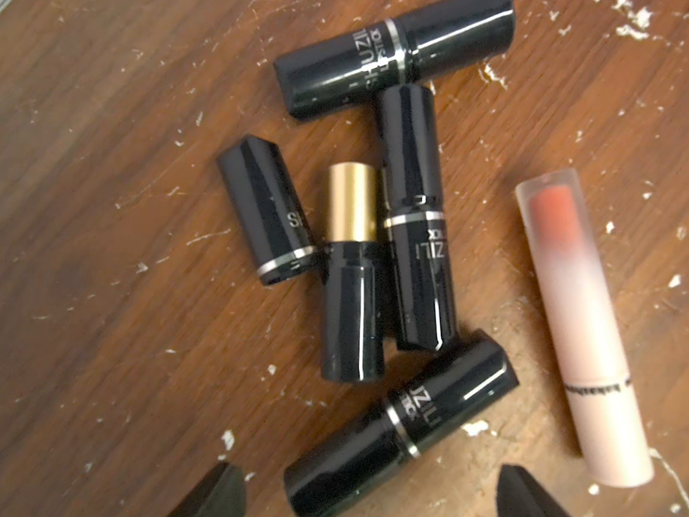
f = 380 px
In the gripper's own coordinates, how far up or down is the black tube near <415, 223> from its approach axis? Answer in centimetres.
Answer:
Up by 4.4 centimeters.
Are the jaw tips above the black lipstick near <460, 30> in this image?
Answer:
No.
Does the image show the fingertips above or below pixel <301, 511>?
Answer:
Above.
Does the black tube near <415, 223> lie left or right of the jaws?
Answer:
Right.
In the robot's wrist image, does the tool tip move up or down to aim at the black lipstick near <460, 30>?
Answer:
Up.
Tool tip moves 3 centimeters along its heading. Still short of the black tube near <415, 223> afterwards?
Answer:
Yes.
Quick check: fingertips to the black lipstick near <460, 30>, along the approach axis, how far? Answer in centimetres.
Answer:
7.2 centimeters.
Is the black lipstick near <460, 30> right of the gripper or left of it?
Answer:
Right.
